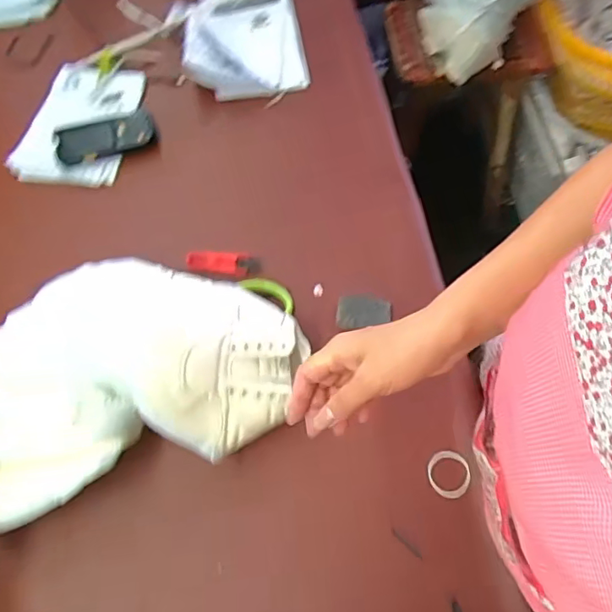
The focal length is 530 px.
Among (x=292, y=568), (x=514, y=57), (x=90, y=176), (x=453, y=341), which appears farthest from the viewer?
(x=514, y=57)

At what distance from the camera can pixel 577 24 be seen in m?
1.168

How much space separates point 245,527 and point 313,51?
797mm

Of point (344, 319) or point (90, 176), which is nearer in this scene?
point (344, 319)

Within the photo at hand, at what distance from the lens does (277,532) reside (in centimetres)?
67.9

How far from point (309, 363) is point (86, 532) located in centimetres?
40.5

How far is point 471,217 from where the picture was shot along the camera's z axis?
1489mm

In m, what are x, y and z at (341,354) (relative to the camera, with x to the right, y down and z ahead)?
(0.029, 0.040, 0.433)

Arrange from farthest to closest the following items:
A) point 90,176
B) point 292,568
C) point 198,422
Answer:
point 90,176 → point 292,568 → point 198,422

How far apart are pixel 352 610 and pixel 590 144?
111.6 cm

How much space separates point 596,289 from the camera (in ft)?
0.794

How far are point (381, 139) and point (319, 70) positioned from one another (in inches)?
8.13

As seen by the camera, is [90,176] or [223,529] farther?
[90,176]

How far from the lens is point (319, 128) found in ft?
3.494

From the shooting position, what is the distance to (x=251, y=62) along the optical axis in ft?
2.813

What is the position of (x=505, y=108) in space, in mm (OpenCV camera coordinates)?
(459, -455, 1227)

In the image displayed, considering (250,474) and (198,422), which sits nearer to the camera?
(198,422)

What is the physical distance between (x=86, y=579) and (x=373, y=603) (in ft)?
1.105

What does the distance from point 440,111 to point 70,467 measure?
1.184 metres

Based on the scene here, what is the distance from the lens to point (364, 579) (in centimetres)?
63.9

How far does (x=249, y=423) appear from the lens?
22.65 inches

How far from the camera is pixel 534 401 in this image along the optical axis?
33.3cm

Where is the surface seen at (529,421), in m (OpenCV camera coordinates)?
(0.142, 0.073, 0.334)
